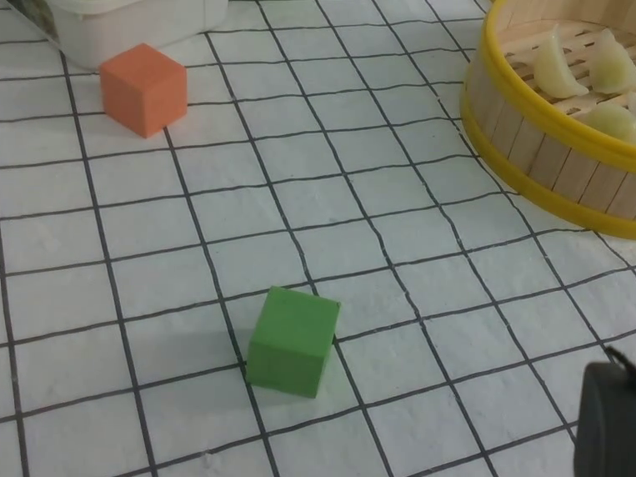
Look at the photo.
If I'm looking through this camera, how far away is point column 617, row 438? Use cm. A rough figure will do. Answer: Roughly 9 cm from the viewpoint.
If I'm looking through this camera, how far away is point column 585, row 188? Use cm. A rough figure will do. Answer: Roughly 46 cm from the viewpoint.
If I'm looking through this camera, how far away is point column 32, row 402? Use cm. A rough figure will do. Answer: Roughly 35 cm from the viewpoint.
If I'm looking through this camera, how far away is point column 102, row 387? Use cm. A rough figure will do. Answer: Roughly 36 cm from the viewpoint.
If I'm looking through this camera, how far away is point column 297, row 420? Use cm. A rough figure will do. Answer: Roughly 36 cm from the viewpoint.
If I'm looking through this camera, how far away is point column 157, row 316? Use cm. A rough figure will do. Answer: Roughly 39 cm from the viewpoint.
